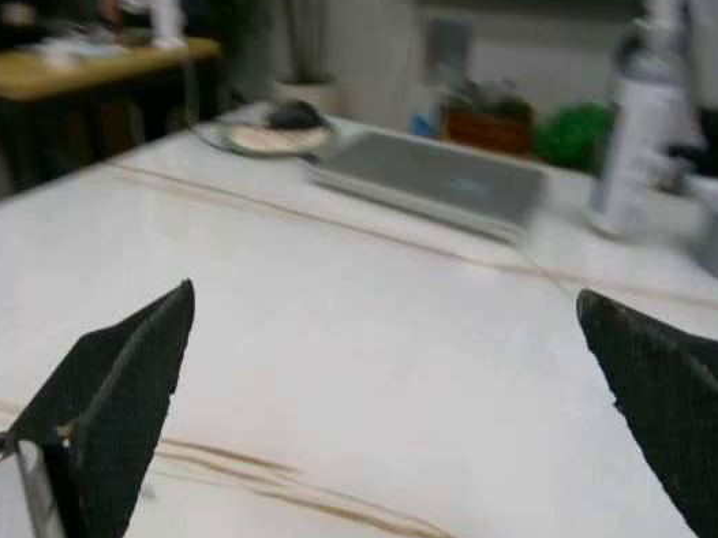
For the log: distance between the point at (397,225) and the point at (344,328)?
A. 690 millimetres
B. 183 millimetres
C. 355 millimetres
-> B
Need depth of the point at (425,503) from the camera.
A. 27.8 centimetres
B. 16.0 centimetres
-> A
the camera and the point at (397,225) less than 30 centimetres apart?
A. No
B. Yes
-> A
